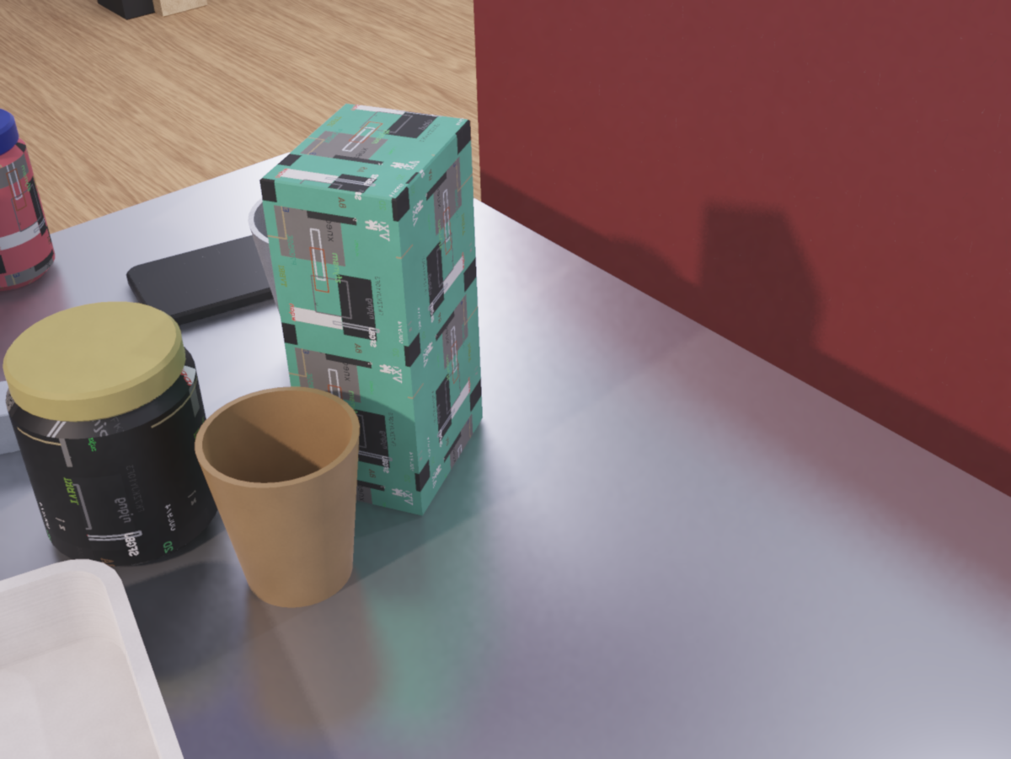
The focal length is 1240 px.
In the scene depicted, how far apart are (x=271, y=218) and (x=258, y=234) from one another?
0.132 metres

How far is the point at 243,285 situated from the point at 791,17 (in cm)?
37.7

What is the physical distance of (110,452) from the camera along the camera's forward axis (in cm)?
53.6

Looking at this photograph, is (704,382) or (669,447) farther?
(704,382)

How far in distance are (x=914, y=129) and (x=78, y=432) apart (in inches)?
19.48

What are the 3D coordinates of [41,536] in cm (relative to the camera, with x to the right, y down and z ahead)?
(-22.4, 7.6, 60.0)

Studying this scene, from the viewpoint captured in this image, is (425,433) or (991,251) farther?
(991,251)

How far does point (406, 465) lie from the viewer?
0.589 metres

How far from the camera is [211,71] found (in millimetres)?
2753

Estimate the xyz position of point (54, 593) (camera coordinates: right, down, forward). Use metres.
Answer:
(-0.189, 0.090, 0.520)

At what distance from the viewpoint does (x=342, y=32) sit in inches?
115.42

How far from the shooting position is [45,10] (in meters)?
3.106

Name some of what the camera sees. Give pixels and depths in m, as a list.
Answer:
- box [383, 288]: 0.533 m

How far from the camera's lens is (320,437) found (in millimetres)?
565

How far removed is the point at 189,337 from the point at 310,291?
0.710 ft

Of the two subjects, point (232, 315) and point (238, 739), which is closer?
point (238, 739)

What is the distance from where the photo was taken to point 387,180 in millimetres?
519

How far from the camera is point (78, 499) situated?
0.550m
